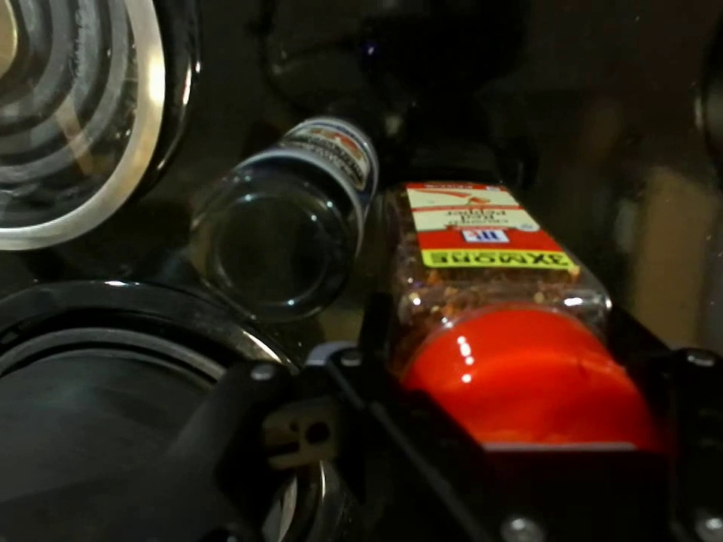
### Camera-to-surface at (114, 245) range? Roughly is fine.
278 millimetres

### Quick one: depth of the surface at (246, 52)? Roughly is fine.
239 millimetres

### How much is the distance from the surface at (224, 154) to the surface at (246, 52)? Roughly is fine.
46 millimetres

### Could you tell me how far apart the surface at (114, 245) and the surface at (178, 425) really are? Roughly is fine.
96 millimetres

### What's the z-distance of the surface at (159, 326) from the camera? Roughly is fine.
284 millimetres

